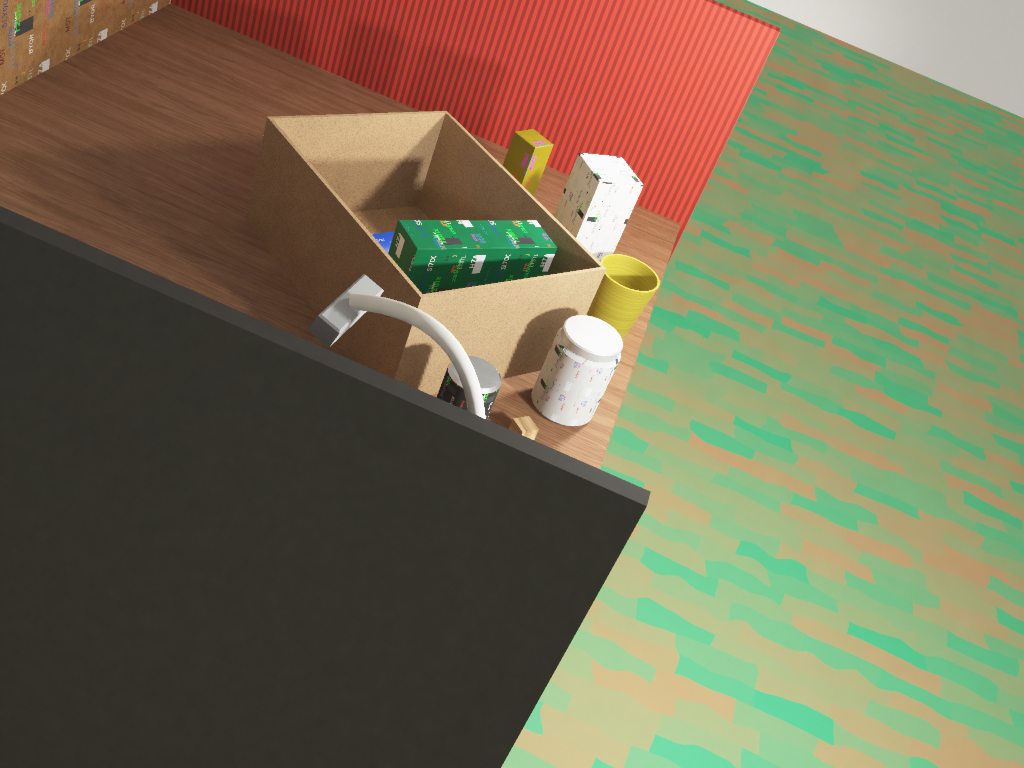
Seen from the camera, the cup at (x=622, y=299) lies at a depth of 1.62 m.
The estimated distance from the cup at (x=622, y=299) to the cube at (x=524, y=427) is 0.29 m.
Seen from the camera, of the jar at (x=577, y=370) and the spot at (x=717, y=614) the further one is the spot at (x=717, y=614).
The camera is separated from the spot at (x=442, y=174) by 1.74 m.
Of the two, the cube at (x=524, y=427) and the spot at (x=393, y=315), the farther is the cube at (x=524, y=427).
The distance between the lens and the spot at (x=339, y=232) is 1.44 m.
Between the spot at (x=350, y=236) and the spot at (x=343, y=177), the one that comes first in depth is the spot at (x=350, y=236).
